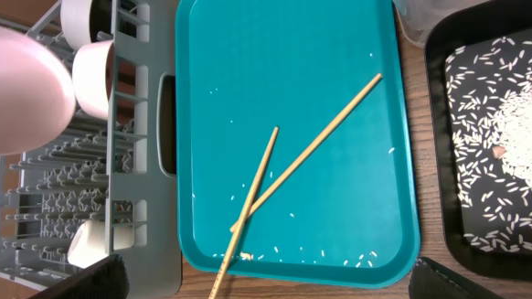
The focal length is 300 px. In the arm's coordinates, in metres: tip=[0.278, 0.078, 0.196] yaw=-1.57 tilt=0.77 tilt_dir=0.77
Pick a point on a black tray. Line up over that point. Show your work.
Black tray: pixel (500, 17)
Where the gripper would land: (395, 222)
Offset right in the image ≈ 0.080 m
Offset up in the image ≈ 0.151 m
Image right, in the arm's axes = (cos(yaw), sin(yaw)) = (cos(-1.57), sin(-1.57)) = (0.001, -1.000)
Image up, in the arm's axes = (-sin(yaw), cos(yaw)) = (1.000, 0.001)
Move = offset right × image right + offset up × image up = 0.080 × (0.001, -1.000) + 0.151 × (1.000, 0.001) = (0.151, -0.080) m
Goal = tip + move = (0.278, 0.078) + (0.151, -0.080) = (0.429, -0.002) m
Length of the move = √(0.151² + (-0.080)²) = 0.171 m
Lined up to begin with (within 0.02 m)? 0.171 ≥ 0.02, so no
